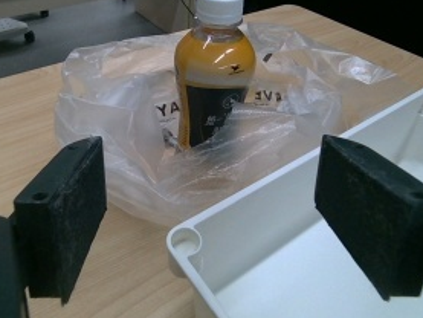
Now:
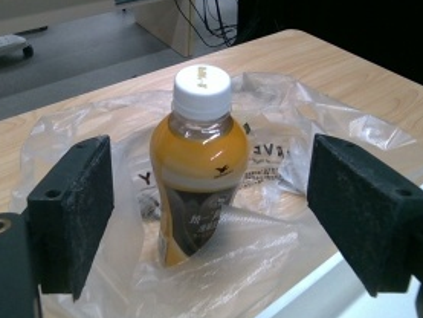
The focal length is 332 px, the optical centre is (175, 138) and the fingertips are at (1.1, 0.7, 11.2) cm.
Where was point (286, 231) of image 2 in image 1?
[286, 120]
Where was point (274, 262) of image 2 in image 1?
[276, 141]
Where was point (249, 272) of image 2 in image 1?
[256, 149]
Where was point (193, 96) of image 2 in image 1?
[214, 1]
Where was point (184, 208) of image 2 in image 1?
[201, 107]
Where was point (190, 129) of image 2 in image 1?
[209, 34]
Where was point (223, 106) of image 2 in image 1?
[237, 13]
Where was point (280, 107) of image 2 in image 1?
[278, 58]
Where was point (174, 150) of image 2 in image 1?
[196, 53]
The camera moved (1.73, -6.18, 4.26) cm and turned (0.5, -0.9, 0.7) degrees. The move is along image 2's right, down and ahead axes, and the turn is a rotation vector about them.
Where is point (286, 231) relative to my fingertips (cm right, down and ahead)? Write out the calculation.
Match in image 1: (286, 120)
Lens distortion: small
With the camera's turn undone = (286, 120) rotated by (-0.5, 0.9, -0.7) degrees = (292, 121)
Shift in y = 121 - 231 = -110 px
Pixels from centre = 121 - 138 = -17 px
Depth = (focal length * move down - pixels from centre * move ahead) / shift = (332 * (-6.18) - (-17) * 4.26) / (-110) = (-2051.76 - (-72.42)) / (-110) = -1979.34 / (-110) = 18.0 cm
Right of the camera = (x - centre x) * depth / focal length = (286 - 175) * 18.0 / 332 = 6.0 cm
Down from the camera = (y - centre y) * depth / focal length = (231 - 138) * 18.0 / 332 = 5.0 cm
From the fingertips = (right, down, depth) - fingertips = (6.0, 5.0, 18.0) - (1.1, 0.7, 11.2) = (4.9, 4.3, 6.8) cm
Is that point where the fingertips would close? no
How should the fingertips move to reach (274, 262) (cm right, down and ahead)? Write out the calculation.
Match in image 1: (276, 141)
Lens distortion: small
With the camera's turn undone = (276, 141) rotated by (-0.5, 0.9, -0.7) degrees = (282, 143)
Shift in y = 143 - 262 = -119 px
Pixels from centre = 143 - 138 = 5 px
Depth = (focal length * move down - pixels from centre * move ahead) / shift = (332 * (-6.18) - 5 * 4.26) / (-119) = (-2051.76 - 21.3) / (-119) = -2073.06 / (-119) = 17.4 cm
Right of the camera = (x - centre x) * depth / focal length = (274 - 175) * 17.4 / 332 = 5.2 cm
Down from the camera = (y - centre y) * depth / focal length = (262 - 138) * 17.4 / 332 = 6.5 cm
From the fingertips = (right, down, depth) - fingertips = (5.2, 6.5, 17.4) - (1.1, 0.7, 11.2) = (4.1, 5.8, 6.2) cm
Is that point where the fingertips would close? no
